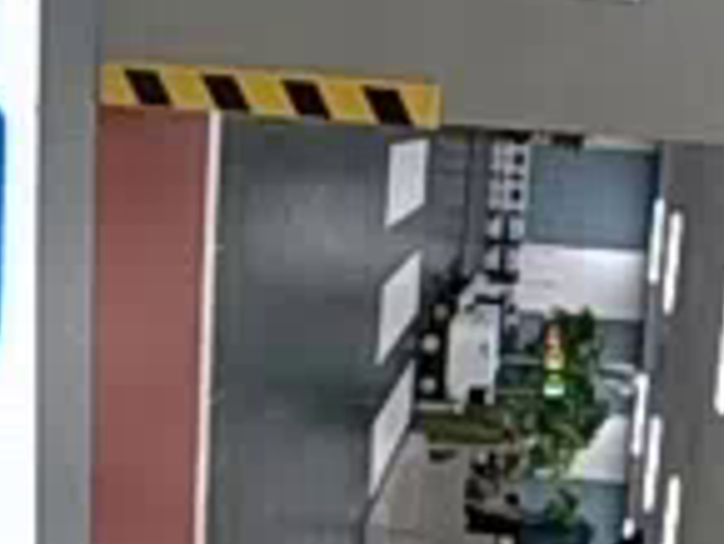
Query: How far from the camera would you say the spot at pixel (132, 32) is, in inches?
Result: 99.8
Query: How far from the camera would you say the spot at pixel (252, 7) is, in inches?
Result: 97.5
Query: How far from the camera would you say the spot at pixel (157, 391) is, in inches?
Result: 127.4
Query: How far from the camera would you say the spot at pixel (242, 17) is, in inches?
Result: 97.8
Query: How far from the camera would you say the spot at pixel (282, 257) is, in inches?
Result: 177.8
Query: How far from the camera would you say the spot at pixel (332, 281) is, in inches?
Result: 218.7
